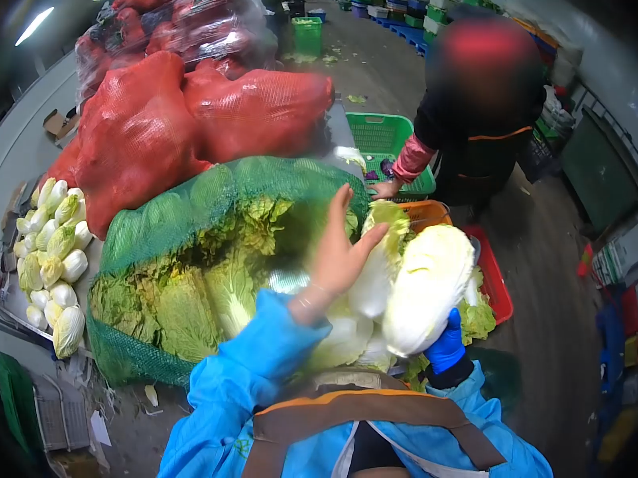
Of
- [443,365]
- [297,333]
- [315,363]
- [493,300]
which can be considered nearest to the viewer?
[297,333]

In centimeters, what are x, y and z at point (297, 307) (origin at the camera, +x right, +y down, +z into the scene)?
(-2.5, 7.9, 27.5)

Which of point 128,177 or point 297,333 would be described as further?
point 128,177

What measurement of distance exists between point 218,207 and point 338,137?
572 mm

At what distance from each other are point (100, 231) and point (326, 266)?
2.307 ft

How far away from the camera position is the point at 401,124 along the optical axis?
51.90 inches

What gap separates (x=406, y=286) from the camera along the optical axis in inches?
11.00

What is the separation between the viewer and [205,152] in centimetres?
63.0

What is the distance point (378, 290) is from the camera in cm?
40.1

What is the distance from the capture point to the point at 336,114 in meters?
0.894

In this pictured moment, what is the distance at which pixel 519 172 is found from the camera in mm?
2006

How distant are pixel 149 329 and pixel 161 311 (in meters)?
0.052

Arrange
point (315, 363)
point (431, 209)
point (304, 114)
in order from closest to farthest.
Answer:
point (315, 363), point (304, 114), point (431, 209)

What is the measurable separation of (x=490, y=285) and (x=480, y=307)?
0.708 m

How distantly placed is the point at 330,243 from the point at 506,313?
1331 millimetres

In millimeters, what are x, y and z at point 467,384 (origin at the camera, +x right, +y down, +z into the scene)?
(227, 224, 275)

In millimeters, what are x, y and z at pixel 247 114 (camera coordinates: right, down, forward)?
(-206, -357, 616)

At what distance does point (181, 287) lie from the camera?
1.341ft

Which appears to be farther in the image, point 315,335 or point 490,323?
point 490,323

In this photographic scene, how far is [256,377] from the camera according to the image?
0.247m

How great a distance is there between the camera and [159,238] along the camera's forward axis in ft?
1.456

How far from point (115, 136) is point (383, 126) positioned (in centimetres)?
138.1

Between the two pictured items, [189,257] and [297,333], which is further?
[189,257]
